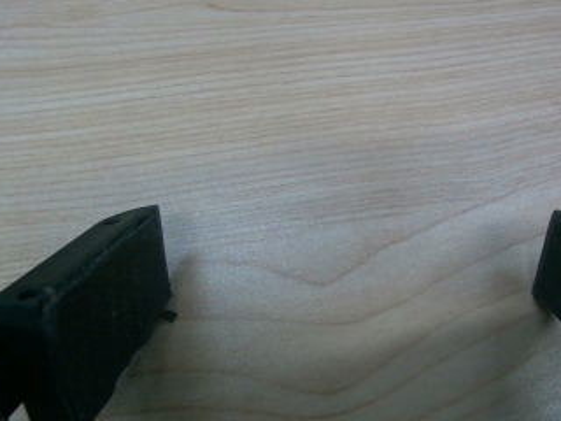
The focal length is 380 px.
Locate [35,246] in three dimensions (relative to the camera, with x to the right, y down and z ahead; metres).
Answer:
(-0.072, 0.011, 0.119)

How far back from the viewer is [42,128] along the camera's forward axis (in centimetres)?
13.3

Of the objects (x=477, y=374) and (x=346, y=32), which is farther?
(x=346, y=32)

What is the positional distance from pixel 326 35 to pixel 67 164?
0.338ft

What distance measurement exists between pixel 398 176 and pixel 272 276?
5.2 cm

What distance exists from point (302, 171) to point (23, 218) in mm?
86

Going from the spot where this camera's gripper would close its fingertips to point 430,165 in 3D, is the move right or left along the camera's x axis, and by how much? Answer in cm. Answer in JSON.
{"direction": "right", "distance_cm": 2.9}

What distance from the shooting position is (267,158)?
125mm

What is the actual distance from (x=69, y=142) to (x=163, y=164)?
0.109 feet

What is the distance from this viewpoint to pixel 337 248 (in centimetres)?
11.4

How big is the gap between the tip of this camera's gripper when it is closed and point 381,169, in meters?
0.027

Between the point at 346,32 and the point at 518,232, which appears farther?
the point at 346,32

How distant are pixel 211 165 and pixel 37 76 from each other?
76 millimetres

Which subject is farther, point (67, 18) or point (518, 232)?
point (67, 18)

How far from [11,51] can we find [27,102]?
2.7 cm

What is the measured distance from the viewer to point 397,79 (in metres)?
0.135

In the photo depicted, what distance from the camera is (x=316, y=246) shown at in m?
0.115

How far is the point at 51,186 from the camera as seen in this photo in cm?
12.6

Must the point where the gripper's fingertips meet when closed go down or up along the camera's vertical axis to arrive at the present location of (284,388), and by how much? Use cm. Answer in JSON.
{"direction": "down", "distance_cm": 4.0}

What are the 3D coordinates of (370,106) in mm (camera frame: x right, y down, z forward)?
(32, -37, 132)

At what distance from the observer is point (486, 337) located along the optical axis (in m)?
0.101

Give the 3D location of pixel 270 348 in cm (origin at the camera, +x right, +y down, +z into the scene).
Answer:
(-0.2, 3.8, 10.5)

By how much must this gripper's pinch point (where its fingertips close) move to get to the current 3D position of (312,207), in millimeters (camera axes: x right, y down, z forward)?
(-10, -8, 7)

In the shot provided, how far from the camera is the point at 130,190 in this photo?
0.125m

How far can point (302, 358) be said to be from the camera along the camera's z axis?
0.338ft
